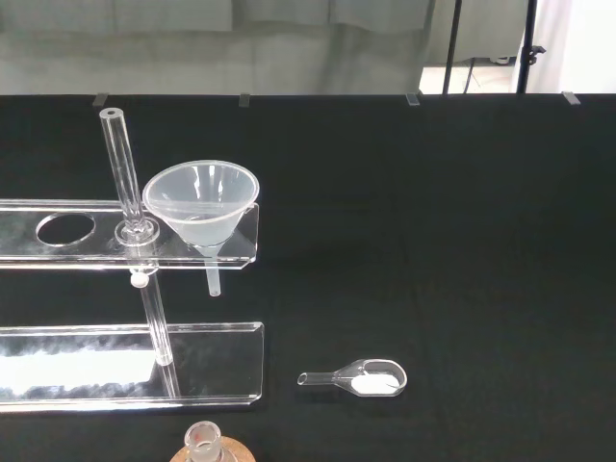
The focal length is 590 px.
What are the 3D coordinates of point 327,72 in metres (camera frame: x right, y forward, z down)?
(0.032, 1.145, -0.311)

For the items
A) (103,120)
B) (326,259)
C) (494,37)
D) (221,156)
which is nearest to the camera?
(103,120)

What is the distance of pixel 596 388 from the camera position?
1.934 ft

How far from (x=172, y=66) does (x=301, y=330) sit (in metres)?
0.692

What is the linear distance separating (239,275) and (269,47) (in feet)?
1.889

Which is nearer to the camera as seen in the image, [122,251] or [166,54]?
[122,251]

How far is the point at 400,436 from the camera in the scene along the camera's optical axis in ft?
1.781

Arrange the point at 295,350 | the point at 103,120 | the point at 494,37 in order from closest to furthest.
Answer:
the point at 103,120, the point at 295,350, the point at 494,37

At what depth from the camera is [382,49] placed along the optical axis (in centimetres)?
112.8

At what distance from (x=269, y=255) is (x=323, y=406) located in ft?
0.729

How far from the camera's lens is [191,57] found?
3.659 feet

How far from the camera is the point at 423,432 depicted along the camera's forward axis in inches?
21.50

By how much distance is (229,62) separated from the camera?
112.3cm

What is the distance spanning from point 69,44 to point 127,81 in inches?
4.60

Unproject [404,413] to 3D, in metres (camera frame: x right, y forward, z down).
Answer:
(0.089, 0.562, 0.173)

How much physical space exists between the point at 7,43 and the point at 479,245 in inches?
36.17

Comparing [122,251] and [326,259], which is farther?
[326,259]

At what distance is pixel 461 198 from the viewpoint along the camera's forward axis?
0.826 m

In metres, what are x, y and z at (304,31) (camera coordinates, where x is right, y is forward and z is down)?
(-0.012, 1.099, -0.375)

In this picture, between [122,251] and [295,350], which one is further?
[295,350]

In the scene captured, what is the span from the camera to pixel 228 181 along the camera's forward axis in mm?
491

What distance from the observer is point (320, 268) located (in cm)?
71.2

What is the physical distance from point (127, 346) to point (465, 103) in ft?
2.357
